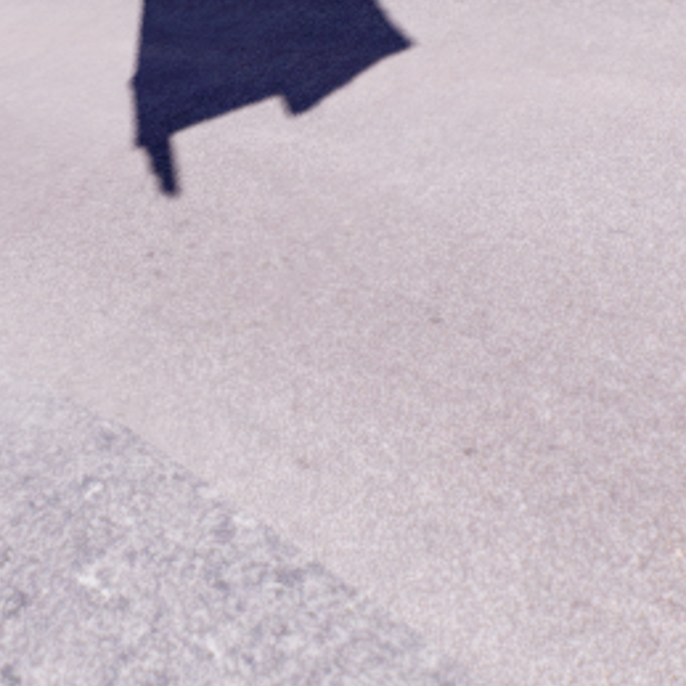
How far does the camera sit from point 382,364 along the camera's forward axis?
13.1ft

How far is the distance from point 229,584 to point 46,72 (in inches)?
263

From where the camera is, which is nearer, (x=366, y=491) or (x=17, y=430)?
(x=366, y=491)

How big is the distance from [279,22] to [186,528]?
517cm

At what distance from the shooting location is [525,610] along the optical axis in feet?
10.2

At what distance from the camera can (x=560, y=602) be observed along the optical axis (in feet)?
10.2

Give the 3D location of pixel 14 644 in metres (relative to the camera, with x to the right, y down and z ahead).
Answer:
(-1.25, 1.11, 3.34)

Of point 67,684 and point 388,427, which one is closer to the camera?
point 67,684

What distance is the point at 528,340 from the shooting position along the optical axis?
153 inches

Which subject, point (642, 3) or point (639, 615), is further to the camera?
point (642, 3)

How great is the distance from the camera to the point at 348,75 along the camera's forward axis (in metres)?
6.13

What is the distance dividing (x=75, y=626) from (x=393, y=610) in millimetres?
1168

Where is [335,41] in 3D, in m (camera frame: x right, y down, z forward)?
(-0.05, -2.44, 6.64)

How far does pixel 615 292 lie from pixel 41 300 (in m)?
3.24

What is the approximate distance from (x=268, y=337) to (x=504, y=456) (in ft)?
4.34

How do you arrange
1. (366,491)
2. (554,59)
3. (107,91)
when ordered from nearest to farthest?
1. (366,491)
2. (554,59)
3. (107,91)

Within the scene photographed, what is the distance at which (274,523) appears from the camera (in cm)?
356

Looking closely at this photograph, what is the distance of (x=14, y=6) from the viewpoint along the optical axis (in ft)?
35.2

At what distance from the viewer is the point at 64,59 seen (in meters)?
8.36

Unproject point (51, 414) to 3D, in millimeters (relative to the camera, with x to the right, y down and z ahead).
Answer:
(-1481, 358, 4286)

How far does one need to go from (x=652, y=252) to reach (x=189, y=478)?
2.26 m

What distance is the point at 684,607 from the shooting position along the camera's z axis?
3001 mm

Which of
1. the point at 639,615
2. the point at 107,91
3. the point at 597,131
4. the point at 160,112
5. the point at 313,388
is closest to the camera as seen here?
the point at 639,615
